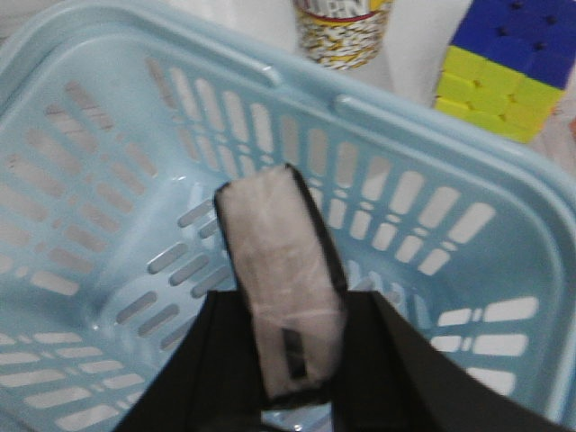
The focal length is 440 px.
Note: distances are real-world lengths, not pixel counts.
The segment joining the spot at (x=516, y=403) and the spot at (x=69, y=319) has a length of 35 centimetres.
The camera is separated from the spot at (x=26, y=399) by 22 centimetres.
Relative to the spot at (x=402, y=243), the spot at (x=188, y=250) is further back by 6 centimetres.
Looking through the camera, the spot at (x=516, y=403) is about 7 centimetres away.
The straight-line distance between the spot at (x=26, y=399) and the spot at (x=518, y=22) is 41 centimetres.
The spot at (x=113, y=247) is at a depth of 37 centimetres.
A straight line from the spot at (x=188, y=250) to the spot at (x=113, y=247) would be 6 centimetres long.
